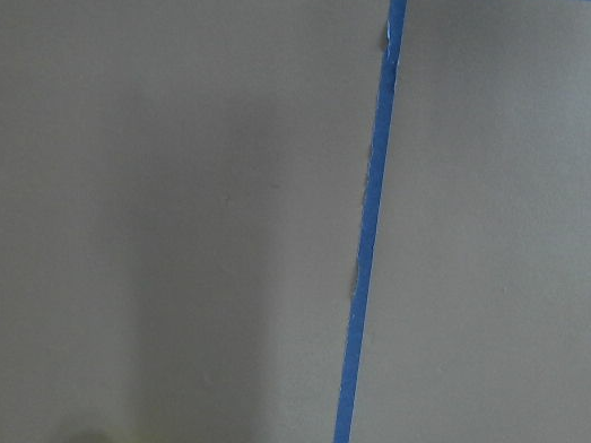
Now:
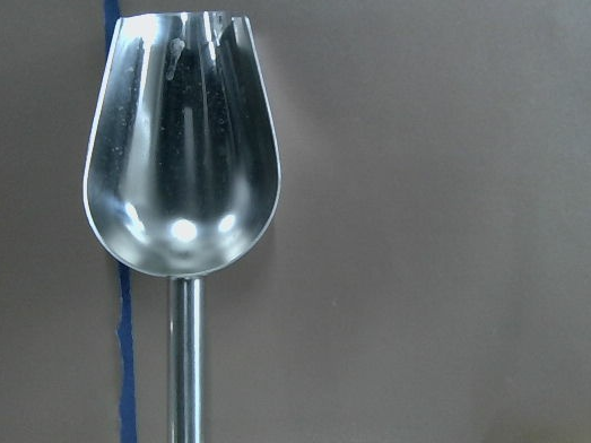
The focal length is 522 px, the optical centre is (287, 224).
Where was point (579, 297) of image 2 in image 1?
[140, 330]
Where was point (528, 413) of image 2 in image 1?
[89, 419]
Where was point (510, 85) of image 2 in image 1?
[102, 143]
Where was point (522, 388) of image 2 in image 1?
[86, 397]
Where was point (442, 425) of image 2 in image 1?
[19, 416]
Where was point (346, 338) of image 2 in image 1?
out of view
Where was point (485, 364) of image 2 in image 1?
[58, 372]
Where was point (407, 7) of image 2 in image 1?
[26, 65]
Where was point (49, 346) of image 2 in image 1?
out of view
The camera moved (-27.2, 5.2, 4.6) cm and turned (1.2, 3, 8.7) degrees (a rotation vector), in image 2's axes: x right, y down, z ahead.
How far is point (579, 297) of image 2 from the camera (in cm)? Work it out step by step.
Match in image 1: (140, 330)
Lens distortion: small
Corrected for the turn = (140, 330) rotated by (-1.2, -3, -8.7) degrees = (128, 367)
Parallax in x = 128 − 579 = -451 px
Pixels from centre = 128 − 287 = -159 px
Depth = (focal length × move right − pixels from centre × move ahead) ÷ parallax = (522 × (-27.2) − (-159) × 4.6) ÷ (-451) = (-14198.4 − (-731.4)) ÷ (-451) = -13467 ÷ (-451) = 29.9 cm
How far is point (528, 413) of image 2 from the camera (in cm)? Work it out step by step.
Match in image 1: (89, 419)
Lens distortion: small
Corrected for the turn = (89, 419) rotated by (-1.2, -3, -8.7) degrees = (89, 466)
Parallax in x = 89 − 528 = -439 px
Pixels from centre = 89 − 287 = -198 px
Depth = (focal length × move right − pixels from centre × move ahead) ÷ parallax = (522 × (-27.2) − (-198) × 4.6) ÷ (-439) = (-14198.4 − (-910.8)) ÷ (-439) = -13287.6 ÷ (-439) = 30.3 cm
